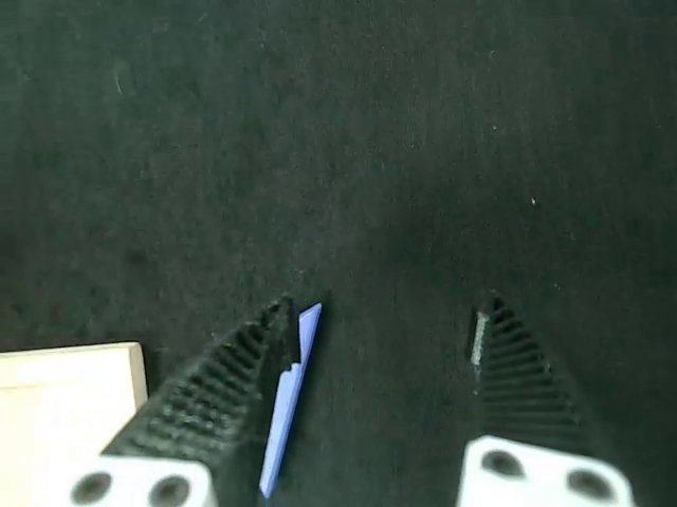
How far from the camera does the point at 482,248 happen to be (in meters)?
0.159

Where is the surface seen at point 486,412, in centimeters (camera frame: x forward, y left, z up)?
(8.8, -2.8, -3.0)

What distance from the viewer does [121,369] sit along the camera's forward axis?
16.5 centimetres

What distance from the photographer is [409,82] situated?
16.0 cm

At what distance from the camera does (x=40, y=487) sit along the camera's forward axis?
17.1cm

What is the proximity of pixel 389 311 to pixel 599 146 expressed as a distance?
0.086 metres

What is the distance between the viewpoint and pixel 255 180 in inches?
6.47

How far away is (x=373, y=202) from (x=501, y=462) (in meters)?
0.098

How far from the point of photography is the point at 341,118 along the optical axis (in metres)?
0.162

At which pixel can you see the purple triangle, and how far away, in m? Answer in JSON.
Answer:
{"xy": [284, 412], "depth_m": 0.158}

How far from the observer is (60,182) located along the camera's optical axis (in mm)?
170

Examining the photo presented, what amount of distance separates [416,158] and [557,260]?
0.186 ft

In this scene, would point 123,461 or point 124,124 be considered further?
point 124,124

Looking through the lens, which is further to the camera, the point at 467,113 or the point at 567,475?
the point at 467,113

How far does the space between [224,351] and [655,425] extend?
0.143 meters

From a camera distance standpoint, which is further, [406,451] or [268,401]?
[406,451]

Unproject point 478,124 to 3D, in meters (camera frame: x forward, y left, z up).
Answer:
(0.158, -0.048, 0.040)

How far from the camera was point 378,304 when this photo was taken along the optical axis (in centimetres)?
16.1
